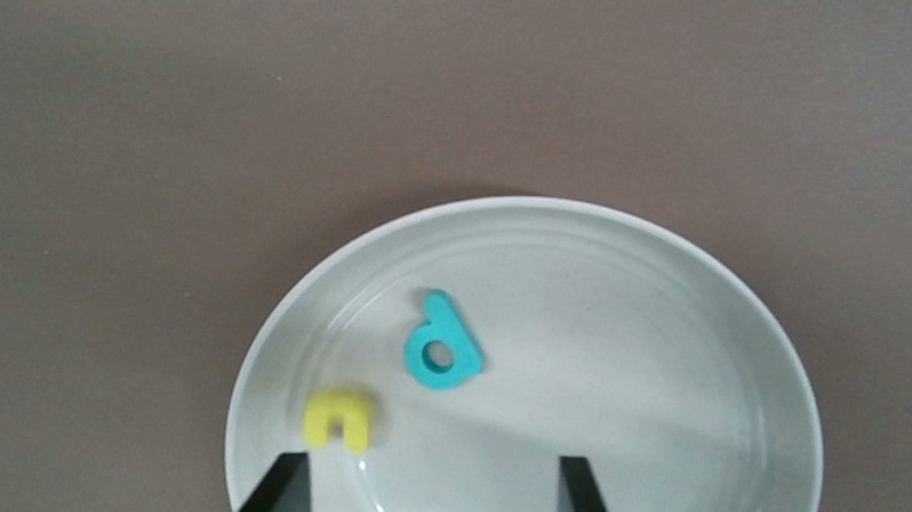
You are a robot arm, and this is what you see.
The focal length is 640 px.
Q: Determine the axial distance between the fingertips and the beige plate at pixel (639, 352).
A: Roughly 5.6 cm.
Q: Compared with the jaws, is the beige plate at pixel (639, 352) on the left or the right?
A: Right, judging by the image.
